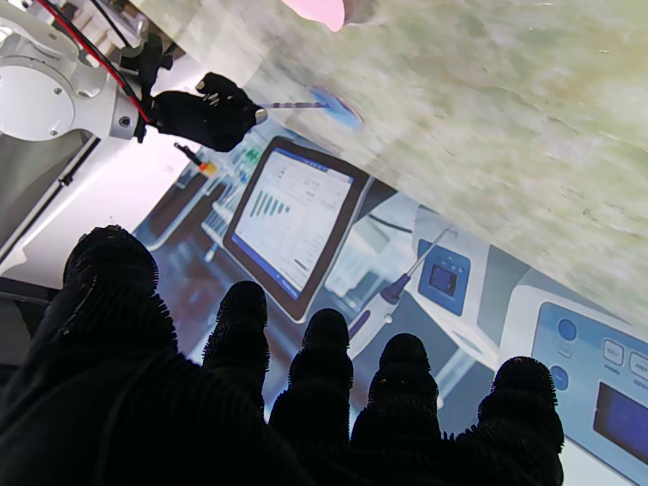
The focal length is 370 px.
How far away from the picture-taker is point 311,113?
60.4 cm

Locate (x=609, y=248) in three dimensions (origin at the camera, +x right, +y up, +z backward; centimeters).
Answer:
(24.6, -0.4, -33.2)

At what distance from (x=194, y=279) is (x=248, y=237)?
8.20 inches

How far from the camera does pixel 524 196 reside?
13.62 inches

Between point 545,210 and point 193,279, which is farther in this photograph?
point 193,279

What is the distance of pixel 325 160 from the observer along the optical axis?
3.153 feet

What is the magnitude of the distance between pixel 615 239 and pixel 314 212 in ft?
2.17

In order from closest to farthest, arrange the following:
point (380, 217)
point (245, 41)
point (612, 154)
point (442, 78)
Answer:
point (612, 154), point (442, 78), point (245, 41), point (380, 217)

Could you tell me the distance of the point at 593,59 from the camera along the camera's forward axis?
0.16m

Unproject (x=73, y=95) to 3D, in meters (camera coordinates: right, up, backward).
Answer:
(-0.237, 0.140, -0.333)

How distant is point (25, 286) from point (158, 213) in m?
2.96

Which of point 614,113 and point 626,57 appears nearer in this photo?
point 626,57

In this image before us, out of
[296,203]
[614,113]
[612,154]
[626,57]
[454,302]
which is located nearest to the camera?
[626,57]

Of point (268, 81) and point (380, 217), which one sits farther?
point (380, 217)

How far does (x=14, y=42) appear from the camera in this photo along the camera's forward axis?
0.30 m

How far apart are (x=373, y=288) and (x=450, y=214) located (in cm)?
22.7

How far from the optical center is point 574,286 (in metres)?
0.52

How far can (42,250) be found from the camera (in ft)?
9.76

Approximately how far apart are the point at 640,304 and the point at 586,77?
357mm

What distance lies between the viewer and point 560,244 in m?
0.40

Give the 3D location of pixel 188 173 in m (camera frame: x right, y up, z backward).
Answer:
(-0.466, 0.238, -1.240)

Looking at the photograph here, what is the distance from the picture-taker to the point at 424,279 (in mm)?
715

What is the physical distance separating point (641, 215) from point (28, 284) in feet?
13.55
